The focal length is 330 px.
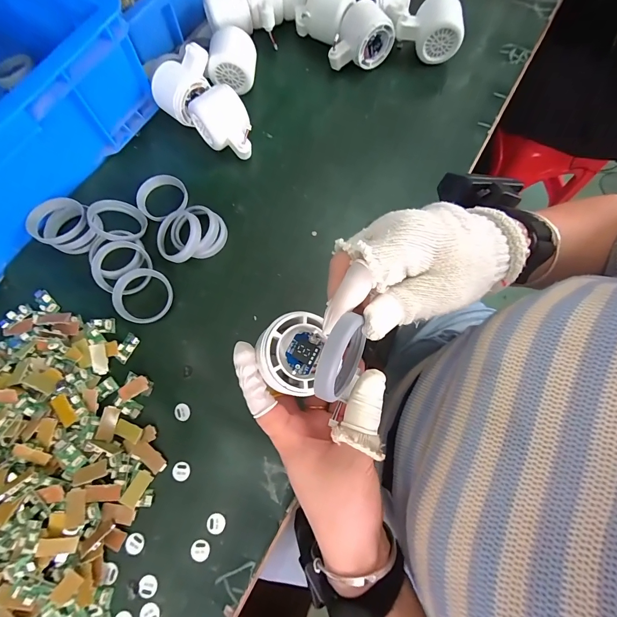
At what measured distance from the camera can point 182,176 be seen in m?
0.423

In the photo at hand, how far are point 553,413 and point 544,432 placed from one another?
1.3cm

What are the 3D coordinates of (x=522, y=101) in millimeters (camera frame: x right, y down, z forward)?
(502, -486, 784)

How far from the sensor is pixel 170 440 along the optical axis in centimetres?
33.2

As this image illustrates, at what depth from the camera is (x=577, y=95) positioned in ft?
2.416

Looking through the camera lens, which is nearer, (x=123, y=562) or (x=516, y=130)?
(x=123, y=562)

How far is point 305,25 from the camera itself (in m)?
0.459

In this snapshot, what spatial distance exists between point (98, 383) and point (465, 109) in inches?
21.83

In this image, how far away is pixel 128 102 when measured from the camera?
41.4 cm

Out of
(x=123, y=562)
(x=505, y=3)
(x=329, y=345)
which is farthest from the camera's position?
(x=505, y=3)

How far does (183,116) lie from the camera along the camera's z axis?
1.371 feet

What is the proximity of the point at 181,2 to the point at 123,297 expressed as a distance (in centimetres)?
39.9

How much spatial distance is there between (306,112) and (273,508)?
1.549ft

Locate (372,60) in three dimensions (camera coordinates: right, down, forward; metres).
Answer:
(0.087, -0.338, 0.456)

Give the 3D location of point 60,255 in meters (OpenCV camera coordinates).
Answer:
(-0.289, -0.062, 0.390)

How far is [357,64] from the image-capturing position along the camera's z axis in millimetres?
451

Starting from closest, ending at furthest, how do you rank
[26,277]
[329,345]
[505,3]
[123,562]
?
1. [329,345]
2. [123,562]
3. [26,277]
4. [505,3]

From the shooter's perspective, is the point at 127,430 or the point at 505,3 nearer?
the point at 127,430

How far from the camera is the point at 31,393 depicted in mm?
333

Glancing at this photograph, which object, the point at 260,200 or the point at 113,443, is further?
the point at 260,200

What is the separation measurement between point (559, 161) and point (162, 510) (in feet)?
3.601

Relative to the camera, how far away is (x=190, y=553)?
30.4 centimetres

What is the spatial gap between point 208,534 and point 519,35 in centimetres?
74.0
